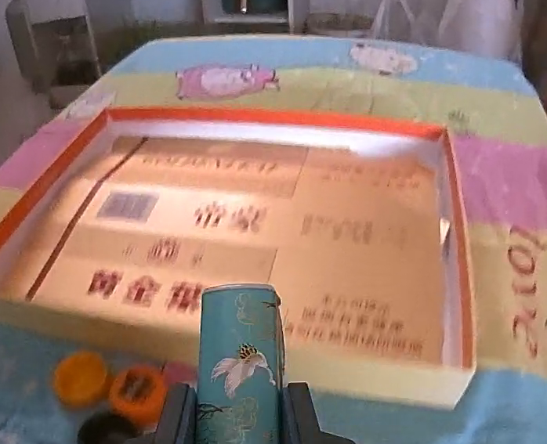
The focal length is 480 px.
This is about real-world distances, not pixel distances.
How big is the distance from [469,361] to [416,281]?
0.262 ft

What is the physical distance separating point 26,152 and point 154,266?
0.24 metres

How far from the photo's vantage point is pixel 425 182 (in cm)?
34.7

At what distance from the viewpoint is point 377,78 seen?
52.0 centimetres

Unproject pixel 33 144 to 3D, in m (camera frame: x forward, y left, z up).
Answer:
(0.443, 0.240, 0.083)

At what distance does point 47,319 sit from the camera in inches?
9.56

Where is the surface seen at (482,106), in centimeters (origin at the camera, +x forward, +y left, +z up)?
(47.2, -22.2, 12.6)

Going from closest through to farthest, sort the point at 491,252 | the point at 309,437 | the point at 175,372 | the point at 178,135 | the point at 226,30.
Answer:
1. the point at 309,437
2. the point at 175,372
3. the point at 491,252
4. the point at 178,135
5. the point at 226,30

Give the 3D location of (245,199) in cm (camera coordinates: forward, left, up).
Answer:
(34.3, 2.0, 1.6)

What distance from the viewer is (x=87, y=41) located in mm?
1883

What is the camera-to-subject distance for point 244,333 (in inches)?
4.96

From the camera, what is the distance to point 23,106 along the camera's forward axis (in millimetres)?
2153

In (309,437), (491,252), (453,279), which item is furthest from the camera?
(491,252)

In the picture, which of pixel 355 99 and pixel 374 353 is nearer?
pixel 374 353

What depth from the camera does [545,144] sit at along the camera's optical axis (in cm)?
41.6

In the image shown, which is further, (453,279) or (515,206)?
(515,206)

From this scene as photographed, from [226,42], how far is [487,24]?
978mm

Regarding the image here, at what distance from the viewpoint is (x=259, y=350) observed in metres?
0.12

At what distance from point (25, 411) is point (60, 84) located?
2.15m

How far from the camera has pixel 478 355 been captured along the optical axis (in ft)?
0.78

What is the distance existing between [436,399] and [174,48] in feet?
1.92

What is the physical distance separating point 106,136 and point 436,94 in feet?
1.11

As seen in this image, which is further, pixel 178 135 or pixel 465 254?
pixel 178 135
